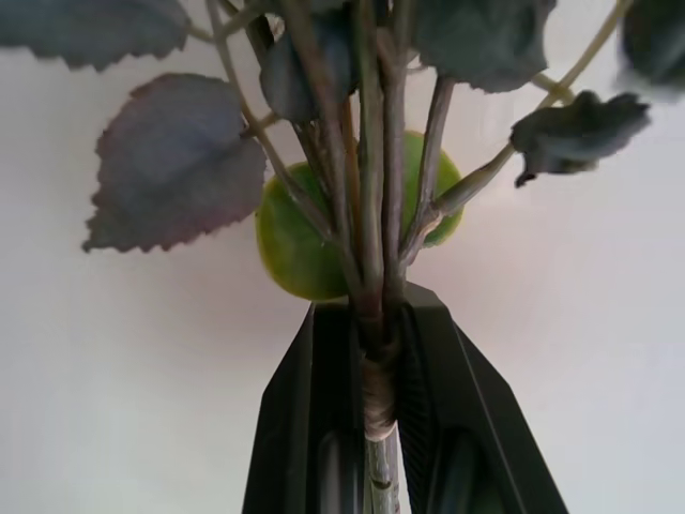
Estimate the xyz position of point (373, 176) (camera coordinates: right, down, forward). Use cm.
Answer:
(0.6, -1.3, 6.7)

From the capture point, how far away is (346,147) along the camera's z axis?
2.64 inches

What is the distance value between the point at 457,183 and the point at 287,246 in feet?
0.126

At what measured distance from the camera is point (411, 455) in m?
0.072

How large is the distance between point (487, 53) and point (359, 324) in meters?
0.049

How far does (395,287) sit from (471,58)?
0.131ft

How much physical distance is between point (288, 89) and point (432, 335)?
0.151ft

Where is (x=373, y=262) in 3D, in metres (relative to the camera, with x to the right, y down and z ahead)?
(0.006, 0.001, 0.074)

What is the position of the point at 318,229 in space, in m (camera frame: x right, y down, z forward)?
(-0.003, -0.005, 0.079)

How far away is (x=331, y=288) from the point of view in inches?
3.46

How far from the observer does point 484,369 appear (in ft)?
0.223

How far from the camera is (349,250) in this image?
0.242 feet

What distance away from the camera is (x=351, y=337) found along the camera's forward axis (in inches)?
2.74

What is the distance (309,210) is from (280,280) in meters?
0.024

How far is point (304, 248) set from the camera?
0.288 ft

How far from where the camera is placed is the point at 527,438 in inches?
2.46

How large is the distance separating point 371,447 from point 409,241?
0.149 feet

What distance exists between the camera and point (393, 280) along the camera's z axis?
78mm
